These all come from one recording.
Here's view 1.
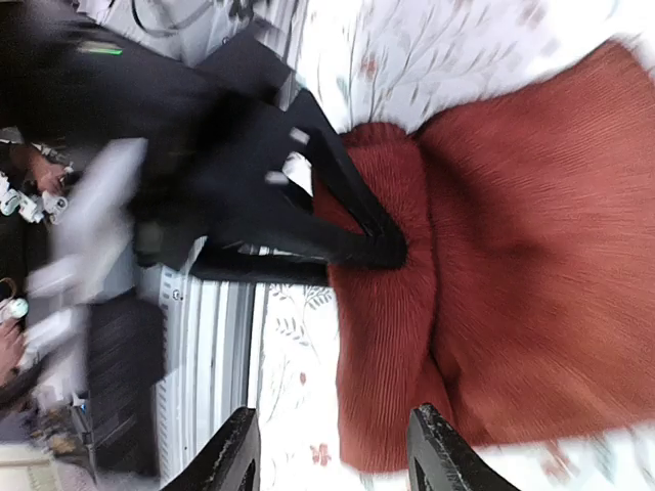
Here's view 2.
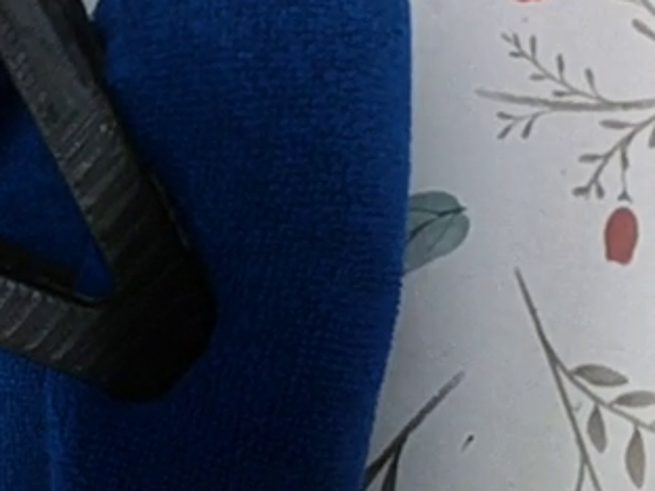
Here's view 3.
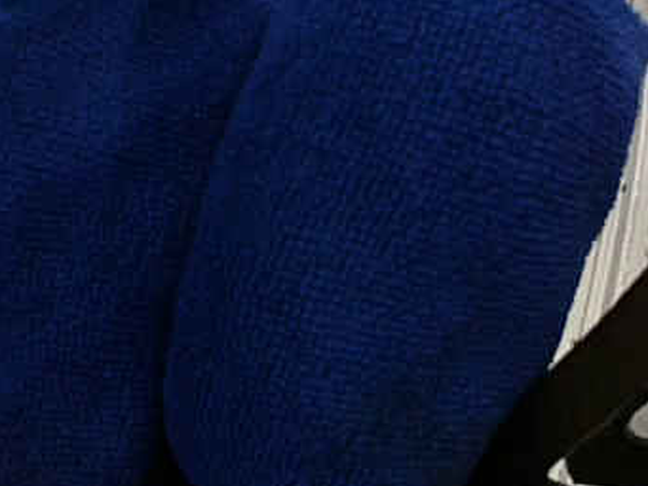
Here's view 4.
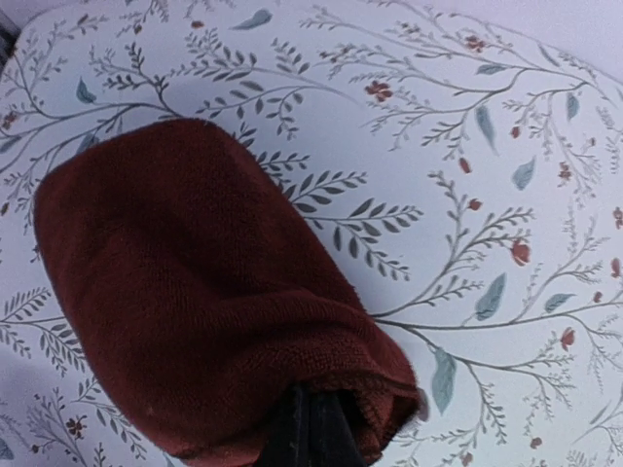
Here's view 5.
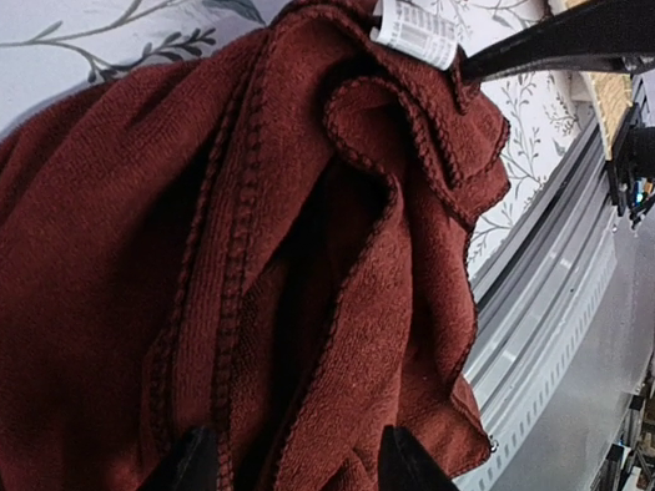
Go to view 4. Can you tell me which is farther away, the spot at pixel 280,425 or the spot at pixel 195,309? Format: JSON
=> {"value": "spot at pixel 195,309"}
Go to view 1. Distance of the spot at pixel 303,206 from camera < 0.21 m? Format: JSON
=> {"value": true}
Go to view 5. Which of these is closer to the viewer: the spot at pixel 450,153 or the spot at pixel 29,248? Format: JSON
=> {"value": "spot at pixel 29,248"}
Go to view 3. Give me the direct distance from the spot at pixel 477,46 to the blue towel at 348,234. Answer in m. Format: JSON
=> {"value_m": 0.023}
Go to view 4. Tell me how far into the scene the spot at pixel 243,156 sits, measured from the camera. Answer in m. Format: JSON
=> {"value_m": 0.158}
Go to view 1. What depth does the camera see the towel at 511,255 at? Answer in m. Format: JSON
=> {"value_m": 0.128}
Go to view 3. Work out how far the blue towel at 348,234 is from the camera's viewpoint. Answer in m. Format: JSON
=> {"value_m": 0.065}
